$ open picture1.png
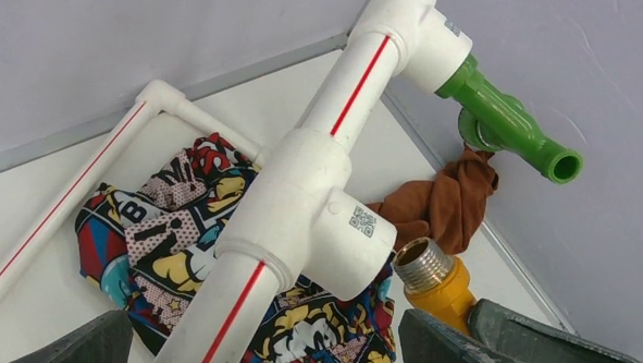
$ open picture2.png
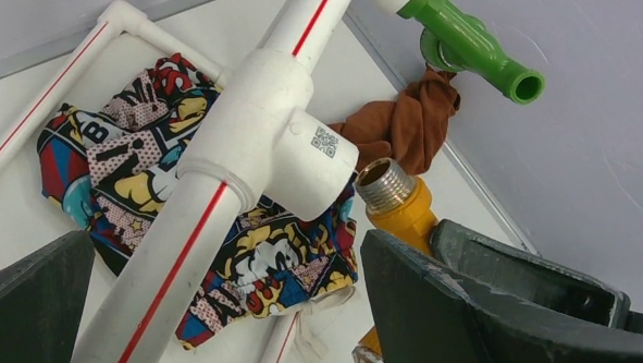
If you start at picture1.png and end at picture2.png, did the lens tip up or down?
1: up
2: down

2

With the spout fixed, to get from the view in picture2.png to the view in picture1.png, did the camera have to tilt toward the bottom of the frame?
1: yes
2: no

2

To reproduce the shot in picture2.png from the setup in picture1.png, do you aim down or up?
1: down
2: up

1

